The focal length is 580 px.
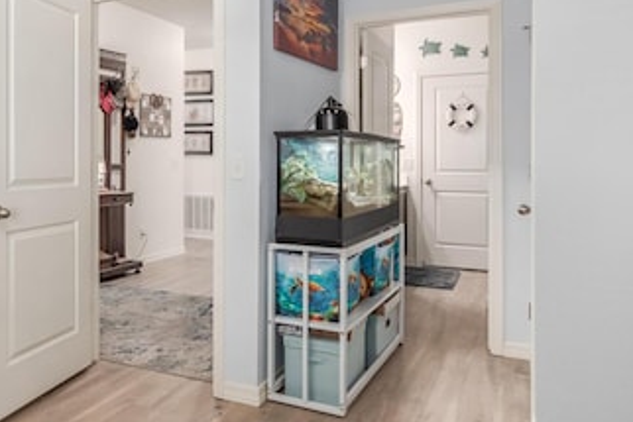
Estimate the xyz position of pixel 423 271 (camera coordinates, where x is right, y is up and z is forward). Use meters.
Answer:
(0.96, -0.55, 5.91)

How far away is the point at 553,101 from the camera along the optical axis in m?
2.22

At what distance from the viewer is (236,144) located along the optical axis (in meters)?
2.70

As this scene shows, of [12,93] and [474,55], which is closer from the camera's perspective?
[12,93]

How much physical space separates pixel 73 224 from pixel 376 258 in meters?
1.58

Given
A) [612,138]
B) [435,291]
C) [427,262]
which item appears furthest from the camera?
[427,262]

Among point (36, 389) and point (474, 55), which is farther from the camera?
point (474, 55)

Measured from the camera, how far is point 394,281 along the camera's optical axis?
11.8 feet

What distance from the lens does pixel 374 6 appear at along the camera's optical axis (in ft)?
12.2

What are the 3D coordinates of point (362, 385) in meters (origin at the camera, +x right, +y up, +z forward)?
(0.19, -0.82, 2.96)

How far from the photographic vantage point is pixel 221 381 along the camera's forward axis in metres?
2.80

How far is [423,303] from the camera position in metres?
4.80

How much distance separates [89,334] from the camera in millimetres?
2997

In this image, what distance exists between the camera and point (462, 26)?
6.01 meters

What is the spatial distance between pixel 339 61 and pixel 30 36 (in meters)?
1.96

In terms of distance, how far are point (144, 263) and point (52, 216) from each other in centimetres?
334

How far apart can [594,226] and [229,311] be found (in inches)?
60.2

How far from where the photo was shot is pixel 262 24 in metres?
2.64

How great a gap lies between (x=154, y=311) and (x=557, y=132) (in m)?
3.01

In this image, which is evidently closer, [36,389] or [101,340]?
[36,389]

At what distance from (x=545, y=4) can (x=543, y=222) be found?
0.78 meters

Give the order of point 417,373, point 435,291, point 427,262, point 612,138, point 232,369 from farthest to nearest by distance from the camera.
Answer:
point 427,262 → point 435,291 → point 417,373 → point 232,369 → point 612,138

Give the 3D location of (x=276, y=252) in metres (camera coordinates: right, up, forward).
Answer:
(-0.20, -0.19, 2.75)
